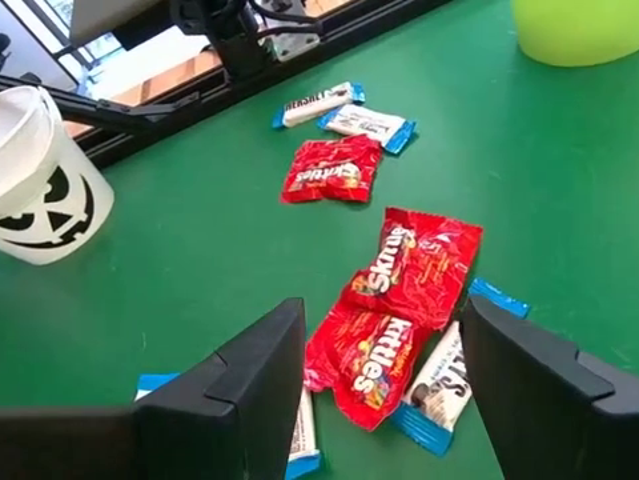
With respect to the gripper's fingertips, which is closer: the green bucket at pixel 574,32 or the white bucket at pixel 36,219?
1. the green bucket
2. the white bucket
1. the green bucket
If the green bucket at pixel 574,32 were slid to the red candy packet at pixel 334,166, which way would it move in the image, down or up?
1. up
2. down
2. down
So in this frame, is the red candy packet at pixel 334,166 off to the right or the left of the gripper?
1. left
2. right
1. left
